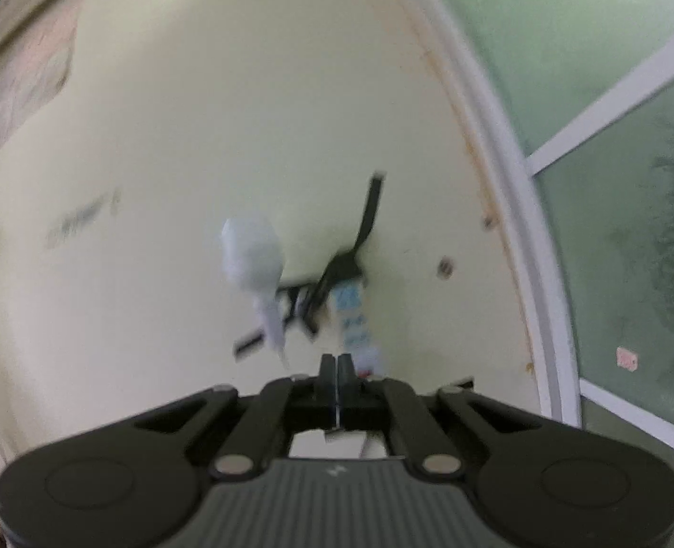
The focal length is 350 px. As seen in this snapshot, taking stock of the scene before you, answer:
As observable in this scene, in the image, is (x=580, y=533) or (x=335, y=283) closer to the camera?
(x=580, y=533)

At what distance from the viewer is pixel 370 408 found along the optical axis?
8.7cm

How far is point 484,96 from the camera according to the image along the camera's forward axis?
1.365 feet

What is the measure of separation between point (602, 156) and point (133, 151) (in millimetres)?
674

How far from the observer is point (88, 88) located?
1.749ft

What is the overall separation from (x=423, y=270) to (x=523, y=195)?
0.174m

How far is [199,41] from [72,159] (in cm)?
34.2

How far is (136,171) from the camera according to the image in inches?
20.61

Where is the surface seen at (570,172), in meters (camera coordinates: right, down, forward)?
(0.247, -0.109, 0.307)

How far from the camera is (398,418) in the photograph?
0.073m

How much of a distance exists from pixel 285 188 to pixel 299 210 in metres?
0.040

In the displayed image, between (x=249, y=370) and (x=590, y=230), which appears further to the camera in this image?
(x=249, y=370)

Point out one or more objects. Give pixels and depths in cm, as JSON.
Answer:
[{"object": "power strip", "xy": [352, 320], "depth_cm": 45.3}]

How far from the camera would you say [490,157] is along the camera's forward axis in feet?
1.453

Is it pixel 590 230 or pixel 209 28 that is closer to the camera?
pixel 590 230

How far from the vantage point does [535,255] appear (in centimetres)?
41.6

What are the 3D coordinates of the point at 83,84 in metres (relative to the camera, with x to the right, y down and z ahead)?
(-0.549, -0.407, 0.535)

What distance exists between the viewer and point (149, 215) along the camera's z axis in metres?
0.524
